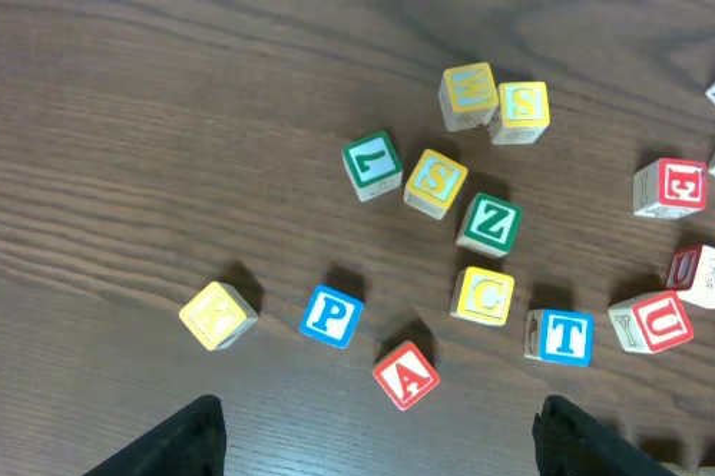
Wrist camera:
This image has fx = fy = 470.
Q1. Is the separation between the yellow block at x=469, y=79 and the tool tip below 0.2m?
A1. Nope.

Q2. How far off are the gripper fingertips from the yellow cube at x=482, y=298, in m? Number only.
A2. 0.193

